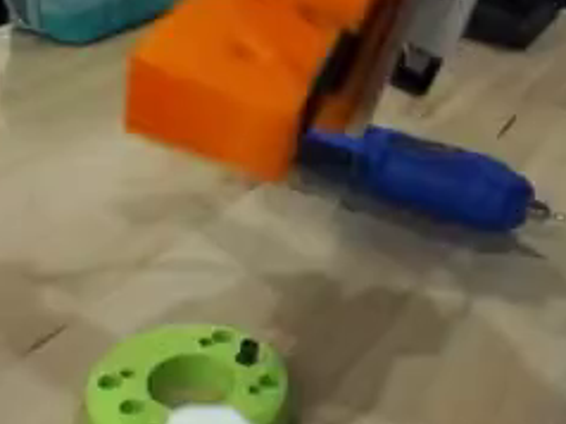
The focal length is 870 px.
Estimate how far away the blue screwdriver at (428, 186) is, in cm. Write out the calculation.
True span ≈ 4.3 cm
Endpoints: (422, 212), (440, 145)
Span in pixels = √((440 - 422)² + (212 - 145)²) = 69 px
Distance from the camera = focal length × true span / span in pixels = 870 × 4.3 / 69 = 54.2 cm
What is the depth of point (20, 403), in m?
0.39
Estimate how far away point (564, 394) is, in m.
0.44
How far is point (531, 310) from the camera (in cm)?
49.0
